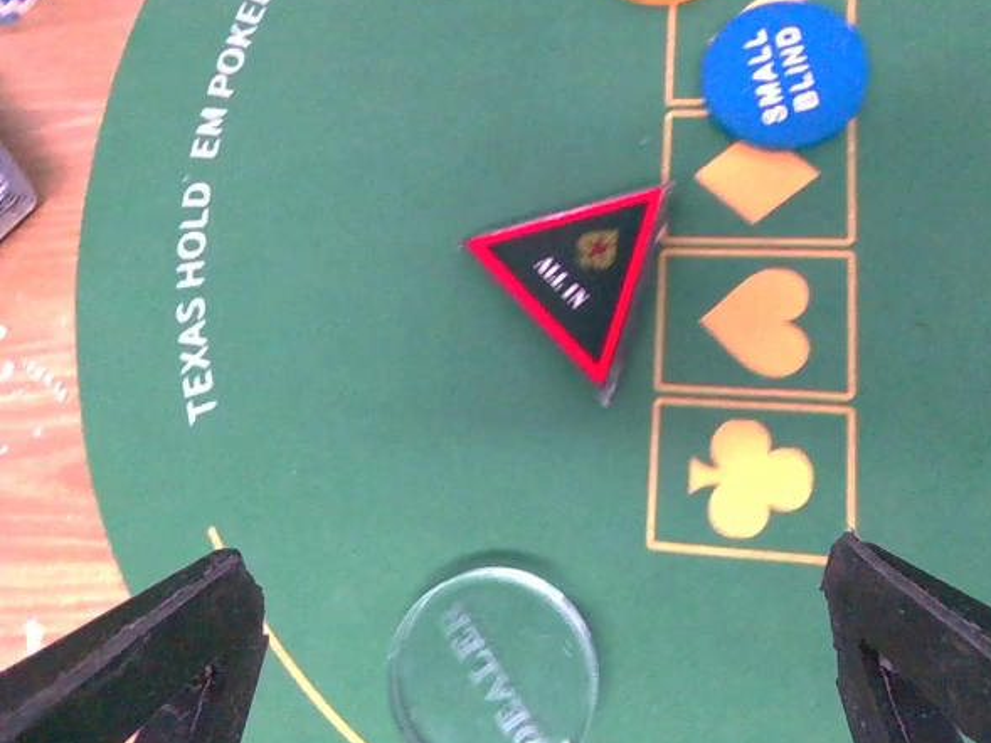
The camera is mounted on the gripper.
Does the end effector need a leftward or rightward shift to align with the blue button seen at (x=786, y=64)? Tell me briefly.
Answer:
Right, no doubt.
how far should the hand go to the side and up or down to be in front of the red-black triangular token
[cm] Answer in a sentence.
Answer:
Shift 0.8 centimetres right and 1.0 centimetres up.
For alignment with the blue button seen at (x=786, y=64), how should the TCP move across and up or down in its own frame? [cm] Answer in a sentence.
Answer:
Move 7.4 centimetres right and 6.4 centimetres up.
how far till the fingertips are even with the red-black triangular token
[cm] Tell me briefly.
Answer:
Around 11.6 centimetres to go.
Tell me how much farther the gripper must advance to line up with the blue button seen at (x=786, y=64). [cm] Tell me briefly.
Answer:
Something like 14.5 centimetres.
